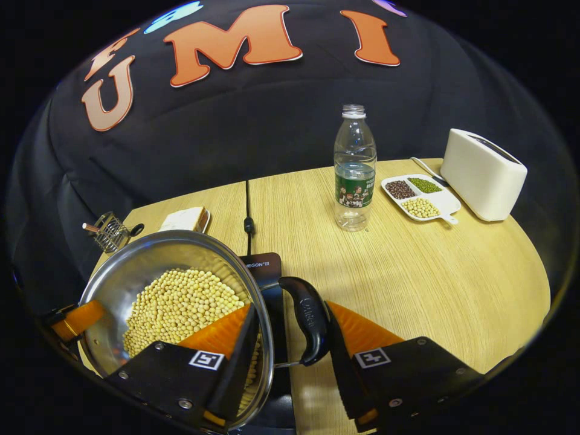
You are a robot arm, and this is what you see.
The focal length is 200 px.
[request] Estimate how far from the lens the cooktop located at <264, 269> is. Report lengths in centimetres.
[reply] About 22.6 centimetres.
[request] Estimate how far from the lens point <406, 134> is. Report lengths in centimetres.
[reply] About 49.9 centimetres.
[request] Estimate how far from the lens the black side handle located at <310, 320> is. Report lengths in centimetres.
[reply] About 10.9 centimetres.
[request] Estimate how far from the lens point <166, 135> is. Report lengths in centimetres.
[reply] About 42.0 centimetres.
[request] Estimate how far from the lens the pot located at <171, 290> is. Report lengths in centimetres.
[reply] About 18.4 centimetres.
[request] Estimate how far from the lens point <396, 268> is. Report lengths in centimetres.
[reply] About 23.7 centimetres.
